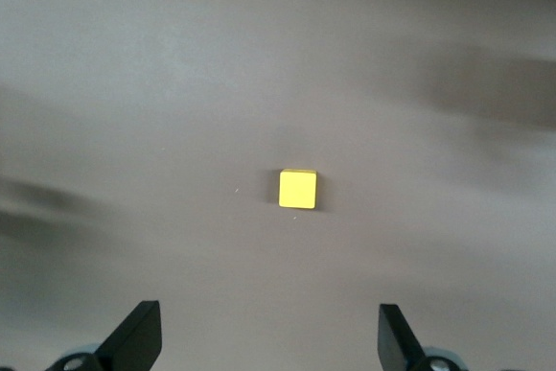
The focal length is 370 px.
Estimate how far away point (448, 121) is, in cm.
54.3
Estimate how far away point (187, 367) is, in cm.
61.1
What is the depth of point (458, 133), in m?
0.544
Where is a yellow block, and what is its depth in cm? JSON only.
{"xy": [297, 189], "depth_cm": 52.0}
